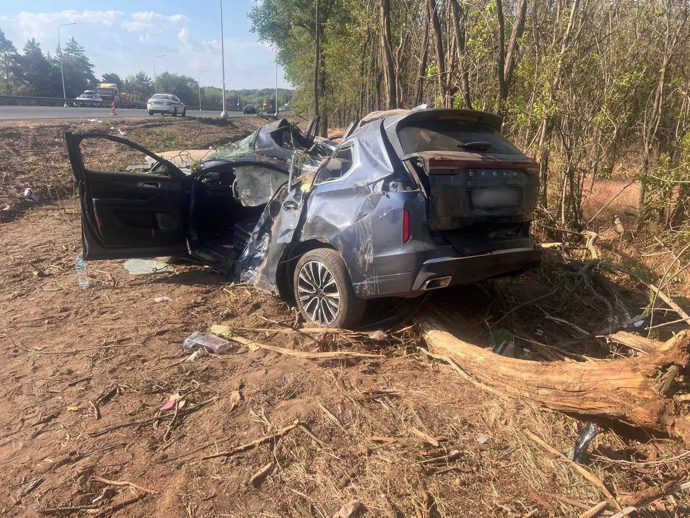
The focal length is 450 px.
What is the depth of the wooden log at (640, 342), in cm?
305.5
